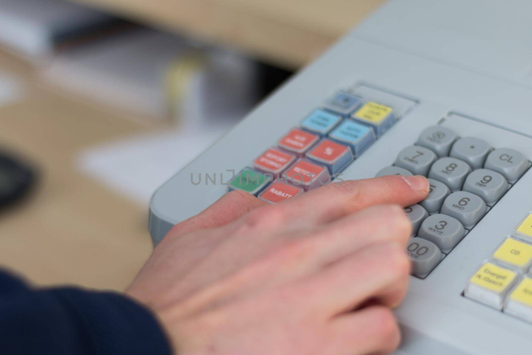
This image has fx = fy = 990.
What gripper opening do I need for the grey plastic key at <464, 208>? (Unit: cm) -> 1.6 cm
Give your best guess for how wide the blue button at <353, 135> is. (Unit: cm) -> 1.8 cm
If I'm looking through this camera, how far away is the grey plastic key at <464, 208>? (Unit: cm) -> 36.9 cm
Is the cash register keypad at <455, 192>'s width bigger than 9 cm? Reply YES or NO. -> NO
